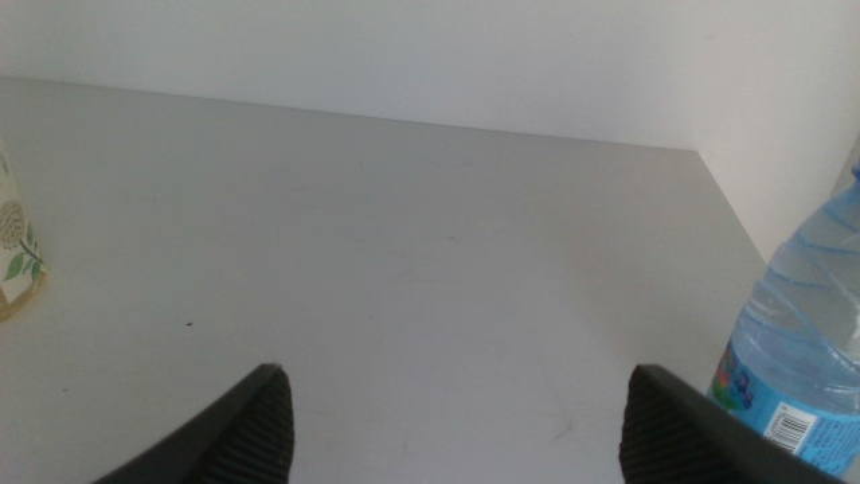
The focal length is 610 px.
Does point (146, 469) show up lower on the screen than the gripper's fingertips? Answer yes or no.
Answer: yes
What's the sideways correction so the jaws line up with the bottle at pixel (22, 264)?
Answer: 0.241 meters to the left
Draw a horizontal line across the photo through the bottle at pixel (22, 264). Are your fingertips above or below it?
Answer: below
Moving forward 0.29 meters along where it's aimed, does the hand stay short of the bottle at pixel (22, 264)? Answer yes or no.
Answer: no
